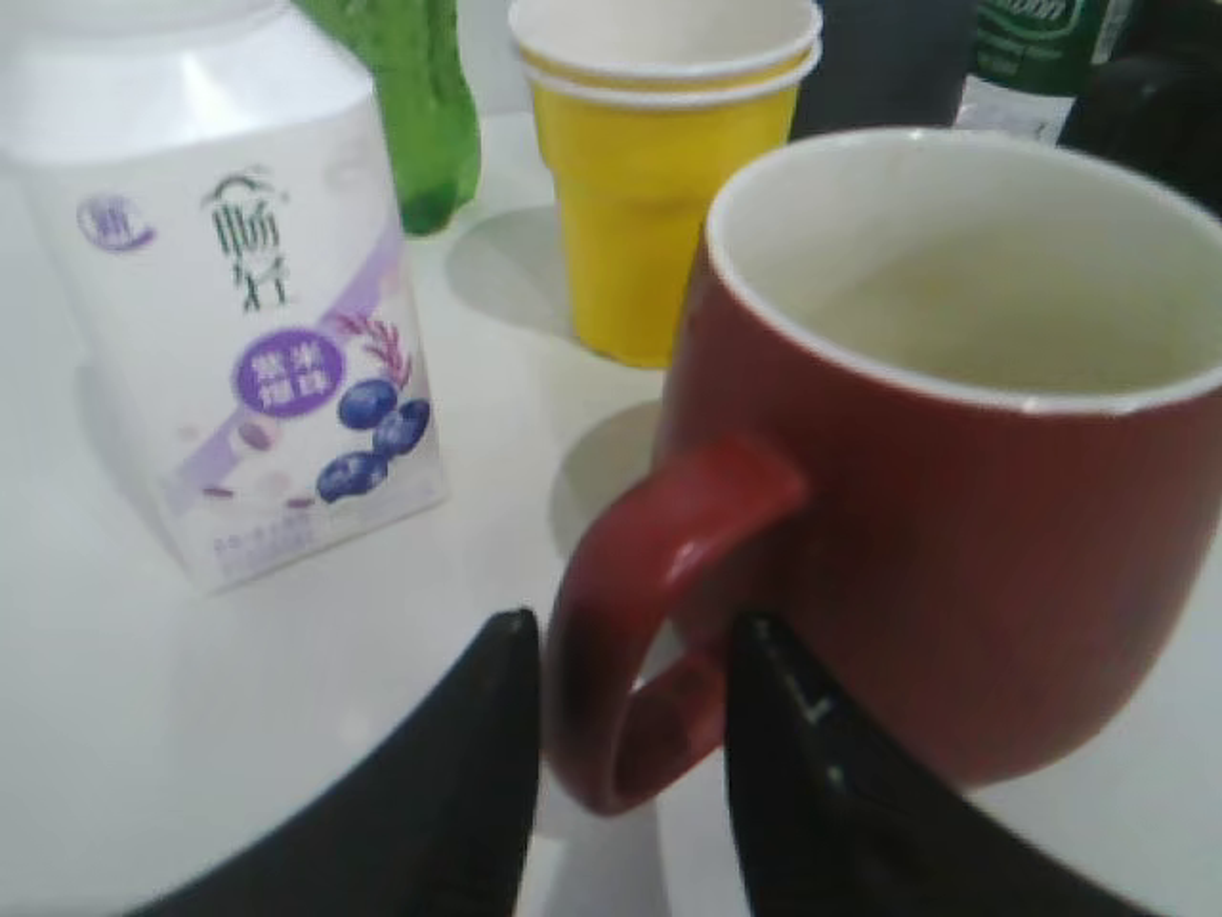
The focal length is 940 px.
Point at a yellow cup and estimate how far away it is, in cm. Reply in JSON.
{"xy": [638, 161], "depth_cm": 20.1}
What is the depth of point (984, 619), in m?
0.122
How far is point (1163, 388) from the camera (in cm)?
10.9
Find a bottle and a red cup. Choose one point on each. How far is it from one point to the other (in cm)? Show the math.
Bottle: pixel (197, 144), depth: about 14.0 cm
Red cup: pixel (940, 438), depth: about 11.0 cm
Offset across the image: about 10.9 cm
Depth offset = 14.0 - 11.0 = 3.0 cm
Straight-line distance = sqrt(offset across the image^2 + depth offset^2) = sqrt(10.9^2 + 3.0^2) = 11.3 cm
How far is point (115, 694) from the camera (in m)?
0.170
